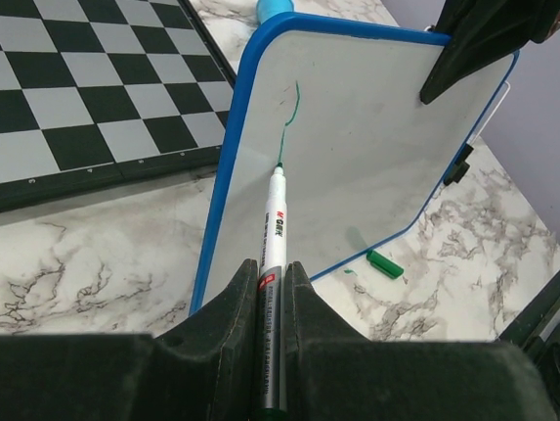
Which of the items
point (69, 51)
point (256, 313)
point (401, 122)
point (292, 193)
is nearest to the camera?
point (256, 313)

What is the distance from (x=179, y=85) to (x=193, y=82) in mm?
17

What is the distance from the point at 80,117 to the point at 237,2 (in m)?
0.329

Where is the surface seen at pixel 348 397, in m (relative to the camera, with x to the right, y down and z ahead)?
(0.006, 0.016, 0.031)

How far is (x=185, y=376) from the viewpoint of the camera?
0.150 feet

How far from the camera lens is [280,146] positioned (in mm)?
190

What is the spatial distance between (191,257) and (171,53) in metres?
0.204

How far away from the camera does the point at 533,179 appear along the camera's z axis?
2.295 feet

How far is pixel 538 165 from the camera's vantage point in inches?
27.07

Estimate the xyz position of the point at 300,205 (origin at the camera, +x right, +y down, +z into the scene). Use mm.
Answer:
(13, -3, 241)

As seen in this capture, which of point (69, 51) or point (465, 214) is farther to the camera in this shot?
point (465, 214)

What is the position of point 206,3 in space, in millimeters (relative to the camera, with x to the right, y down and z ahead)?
(-91, -257, 484)

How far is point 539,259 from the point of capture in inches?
22.84

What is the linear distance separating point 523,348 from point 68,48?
0.575m

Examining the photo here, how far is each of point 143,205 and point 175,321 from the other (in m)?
0.094

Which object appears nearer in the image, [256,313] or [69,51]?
[256,313]

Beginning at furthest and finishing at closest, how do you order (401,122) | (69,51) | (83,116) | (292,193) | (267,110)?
(69,51)
(83,116)
(401,122)
(292,193)
(267,110)

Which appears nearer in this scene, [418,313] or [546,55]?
[418,313]

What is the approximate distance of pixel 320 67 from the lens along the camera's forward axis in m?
0.173

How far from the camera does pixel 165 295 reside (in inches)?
10.72

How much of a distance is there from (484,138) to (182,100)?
2.086 ft

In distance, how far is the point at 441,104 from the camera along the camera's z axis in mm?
281

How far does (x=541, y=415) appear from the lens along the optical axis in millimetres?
29
